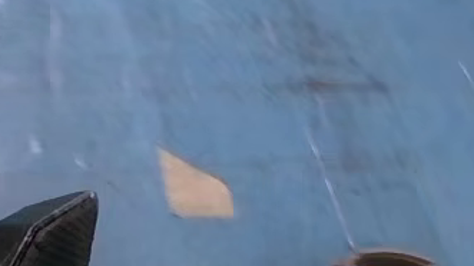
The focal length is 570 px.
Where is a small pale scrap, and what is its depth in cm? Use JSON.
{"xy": [196, 193], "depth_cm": 20.4}
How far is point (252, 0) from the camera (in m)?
0.277
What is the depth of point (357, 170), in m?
0.238
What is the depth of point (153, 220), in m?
0.192
